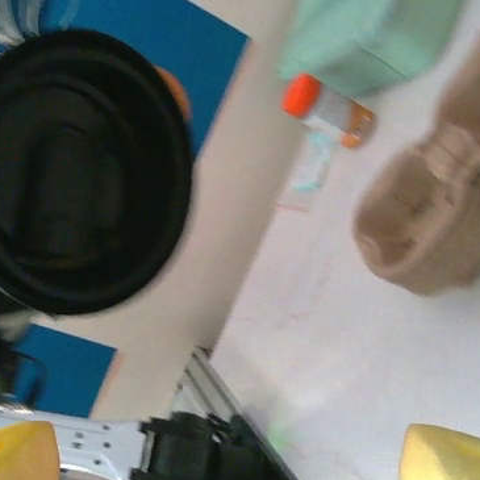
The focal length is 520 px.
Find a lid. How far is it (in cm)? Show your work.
Pixel: (69, 161)
Edge pixels: (67, 32), (67, 313)
Size in pixels = 313 - 32 = 281 px
Physical size ≈ 8.6 cm
Depth = focal length * physical size / size in pixels = 520 * 8.6 / 281 = 15.9 cm
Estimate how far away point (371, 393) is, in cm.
48.8
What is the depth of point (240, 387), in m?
0.712
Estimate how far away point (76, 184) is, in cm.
17.2
